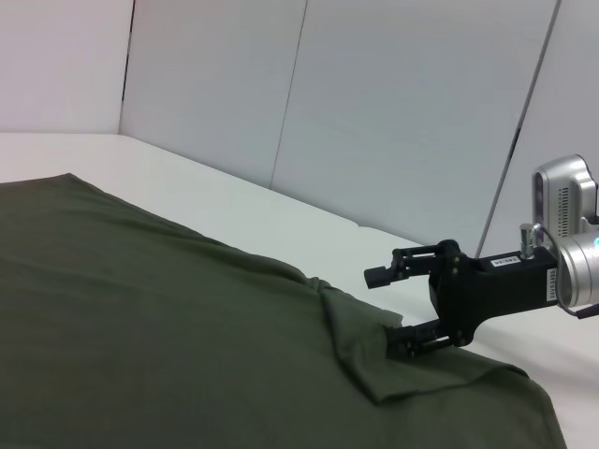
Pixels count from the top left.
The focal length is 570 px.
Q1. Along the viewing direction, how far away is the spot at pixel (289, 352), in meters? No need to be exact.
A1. 0.48 m

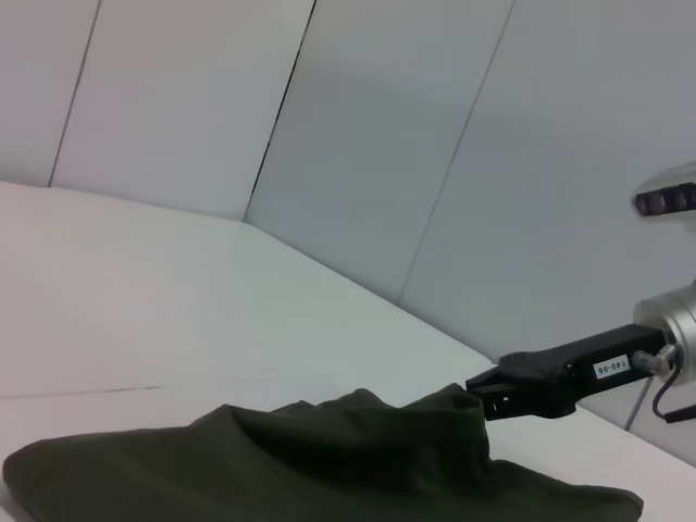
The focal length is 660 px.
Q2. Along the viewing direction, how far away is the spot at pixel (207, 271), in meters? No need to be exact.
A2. 0.85 m

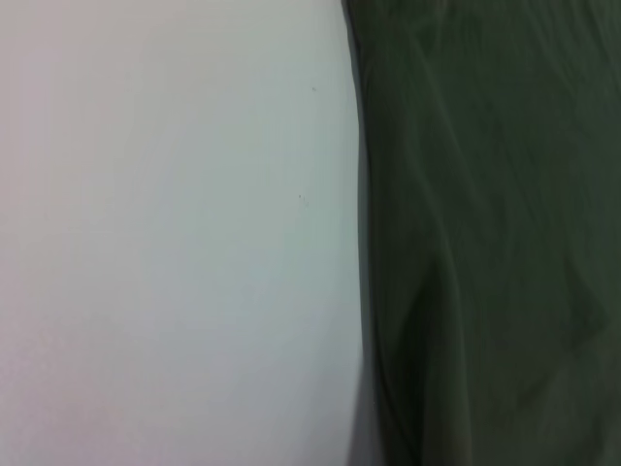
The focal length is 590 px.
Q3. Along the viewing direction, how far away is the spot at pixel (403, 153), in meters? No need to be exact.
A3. 0.24 m

